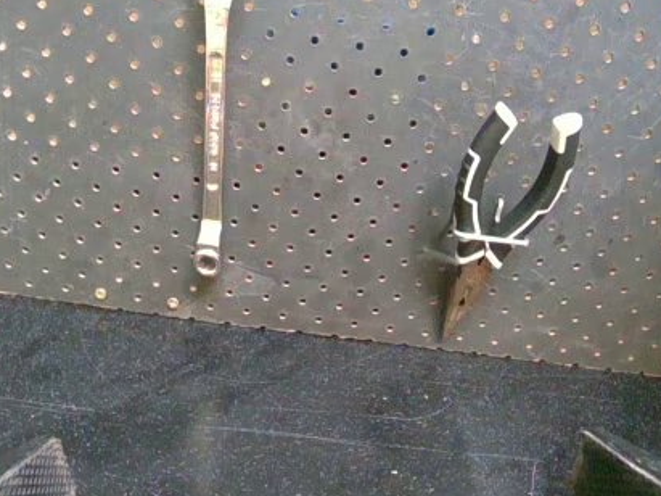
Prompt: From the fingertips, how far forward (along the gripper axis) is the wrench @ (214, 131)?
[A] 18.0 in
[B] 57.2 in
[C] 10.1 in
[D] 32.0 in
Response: [C] 10.1 in

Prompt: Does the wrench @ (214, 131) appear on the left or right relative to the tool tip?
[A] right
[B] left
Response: [B] left

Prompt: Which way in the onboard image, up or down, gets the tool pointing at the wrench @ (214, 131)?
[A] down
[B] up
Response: [B] up

